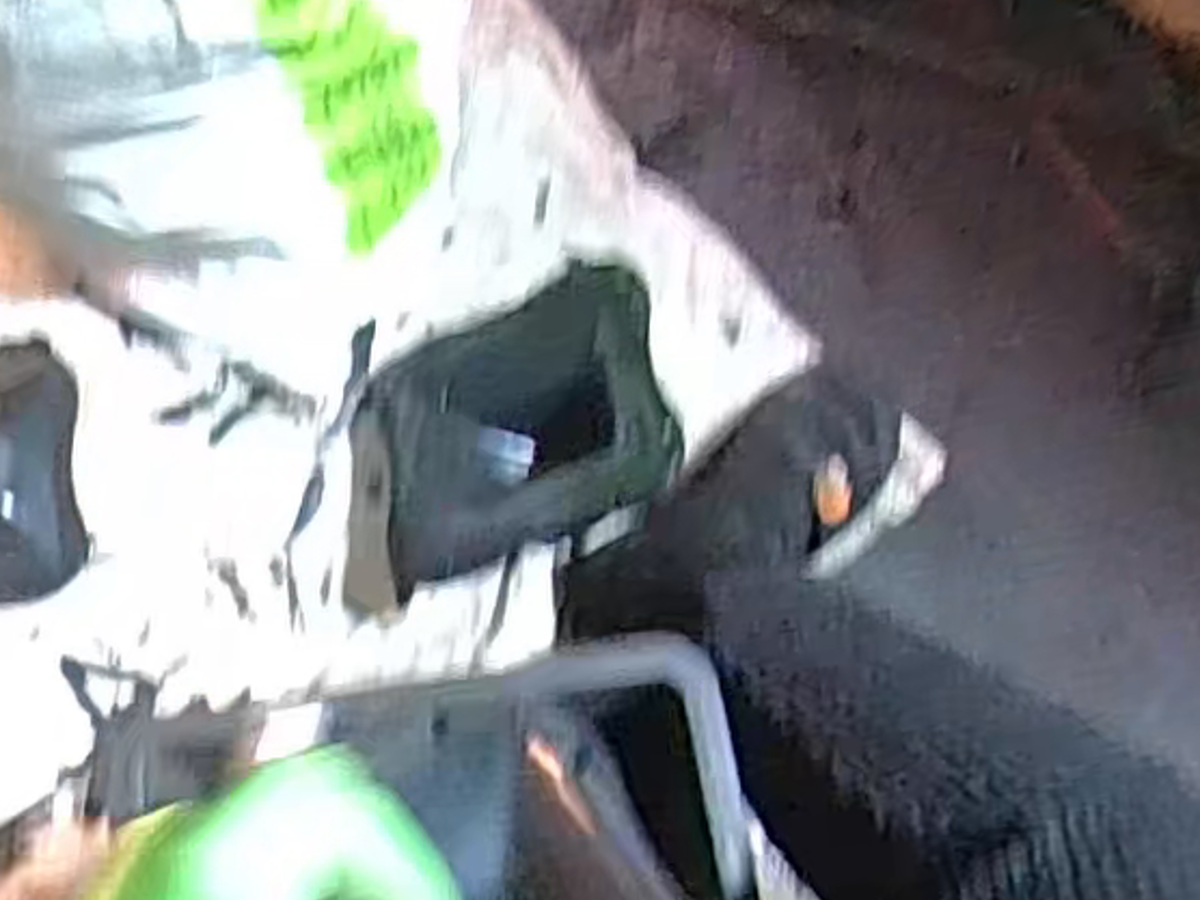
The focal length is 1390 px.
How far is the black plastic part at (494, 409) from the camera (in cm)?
84.3
